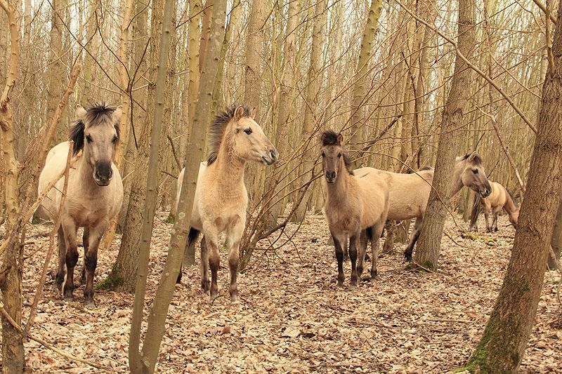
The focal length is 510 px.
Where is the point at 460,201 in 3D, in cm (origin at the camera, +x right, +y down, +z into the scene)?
(882, 72, 2519)

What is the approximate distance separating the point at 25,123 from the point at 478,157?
1214 cm

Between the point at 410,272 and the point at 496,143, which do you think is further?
the point at 496,143

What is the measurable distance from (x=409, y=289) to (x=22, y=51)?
1225cm

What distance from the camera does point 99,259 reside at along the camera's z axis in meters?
8.36

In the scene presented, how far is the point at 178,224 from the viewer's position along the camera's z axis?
2.95 metres

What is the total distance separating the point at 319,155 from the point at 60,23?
702 centimetres

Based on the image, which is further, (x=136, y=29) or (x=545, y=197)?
(x=136, y=29)

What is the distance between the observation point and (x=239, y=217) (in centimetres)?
675

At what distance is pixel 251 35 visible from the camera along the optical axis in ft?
32.5

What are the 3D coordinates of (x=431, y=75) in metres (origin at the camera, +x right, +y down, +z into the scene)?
(7.29, -5.40, 24.80)

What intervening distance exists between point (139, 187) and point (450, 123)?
521 centimetres

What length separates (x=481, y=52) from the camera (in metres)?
6.68

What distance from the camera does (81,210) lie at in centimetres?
591

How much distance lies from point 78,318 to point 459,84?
6589 millimetres

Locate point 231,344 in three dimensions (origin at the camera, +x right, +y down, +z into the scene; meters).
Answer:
(-0.49, 1.56, 5.05)

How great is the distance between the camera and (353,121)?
34.6ft

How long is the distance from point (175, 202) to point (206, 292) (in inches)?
129

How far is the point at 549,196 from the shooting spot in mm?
3652

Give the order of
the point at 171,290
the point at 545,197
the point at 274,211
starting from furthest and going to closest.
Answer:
the point at 274,211 > the point at 545,197 > the point at 171,290

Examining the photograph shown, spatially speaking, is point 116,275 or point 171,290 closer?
point 171,290

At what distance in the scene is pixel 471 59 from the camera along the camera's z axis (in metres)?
8.95

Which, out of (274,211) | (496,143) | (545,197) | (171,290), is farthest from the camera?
(496,143)
